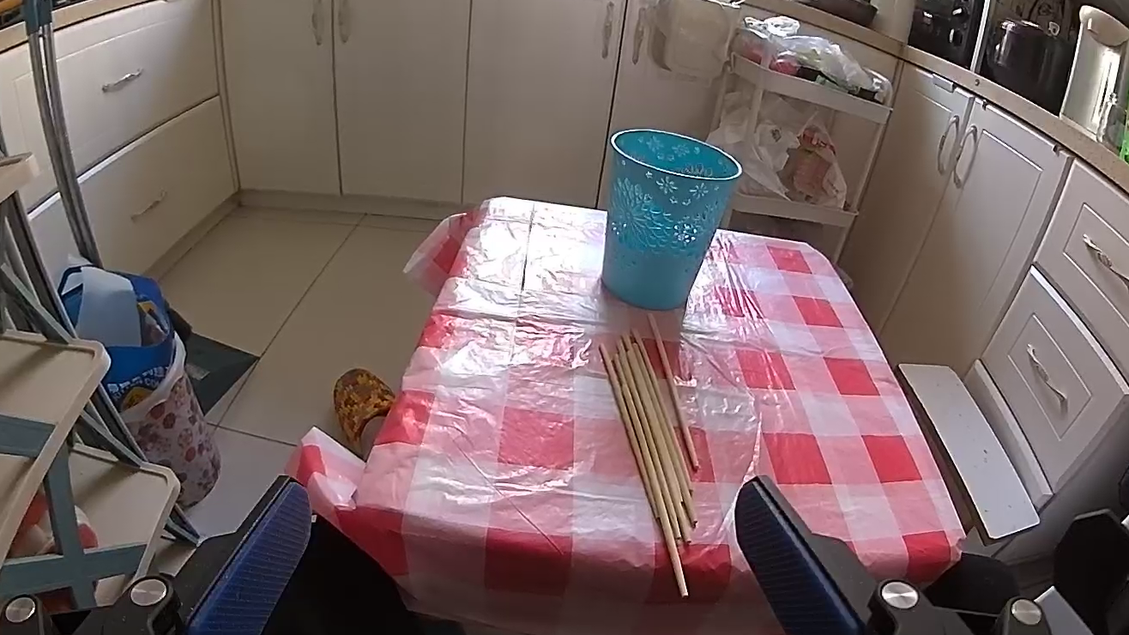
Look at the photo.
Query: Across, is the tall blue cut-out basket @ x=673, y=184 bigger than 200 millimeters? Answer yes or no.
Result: No.
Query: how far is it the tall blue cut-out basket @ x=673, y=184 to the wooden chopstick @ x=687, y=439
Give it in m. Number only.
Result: 0.221
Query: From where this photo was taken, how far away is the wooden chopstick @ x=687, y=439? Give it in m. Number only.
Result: 0.400
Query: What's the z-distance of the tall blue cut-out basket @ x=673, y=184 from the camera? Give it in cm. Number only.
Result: 44.2
